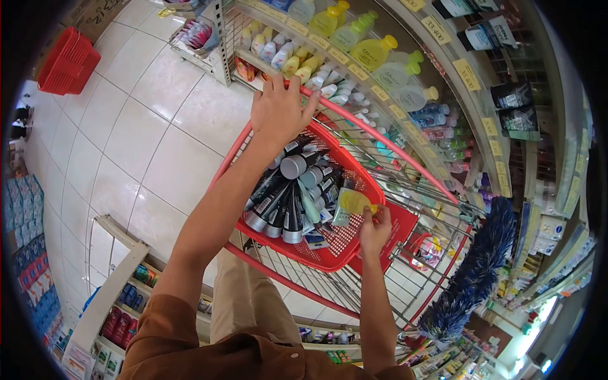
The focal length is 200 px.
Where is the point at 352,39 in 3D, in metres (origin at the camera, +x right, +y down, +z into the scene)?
(0.102, -0.321, 0.305)

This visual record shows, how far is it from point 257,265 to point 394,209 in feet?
1.44

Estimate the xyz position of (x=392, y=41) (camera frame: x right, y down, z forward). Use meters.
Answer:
(0.172, -0.291, 0.261)

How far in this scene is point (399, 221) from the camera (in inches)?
21.11

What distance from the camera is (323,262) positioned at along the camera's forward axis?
552 millimetres

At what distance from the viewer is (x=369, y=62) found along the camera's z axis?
1.133 feet

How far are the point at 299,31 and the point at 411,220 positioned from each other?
0.59 metres

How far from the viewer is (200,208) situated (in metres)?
0.26

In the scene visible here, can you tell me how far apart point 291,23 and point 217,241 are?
47.5 cm

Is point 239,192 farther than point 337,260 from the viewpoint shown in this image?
No

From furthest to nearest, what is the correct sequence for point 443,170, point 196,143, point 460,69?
point 196,143 → point 443,170 → point 460,69

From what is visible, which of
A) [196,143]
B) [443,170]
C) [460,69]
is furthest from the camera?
[196,143]

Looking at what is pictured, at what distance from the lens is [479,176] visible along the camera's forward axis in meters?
0.46

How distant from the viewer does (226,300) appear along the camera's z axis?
1.489 feet

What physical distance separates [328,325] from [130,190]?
67.65 inches

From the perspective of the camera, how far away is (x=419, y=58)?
28.5 cm

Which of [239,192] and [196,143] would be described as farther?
[196,143]

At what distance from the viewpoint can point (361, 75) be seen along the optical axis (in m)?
0.39

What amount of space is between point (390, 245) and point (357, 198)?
19.5 cm

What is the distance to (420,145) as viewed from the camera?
1.651 feet

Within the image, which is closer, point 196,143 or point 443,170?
point 443,170

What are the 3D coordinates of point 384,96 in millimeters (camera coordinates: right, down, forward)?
(201, -242, 417)

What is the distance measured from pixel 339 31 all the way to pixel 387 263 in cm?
61.3
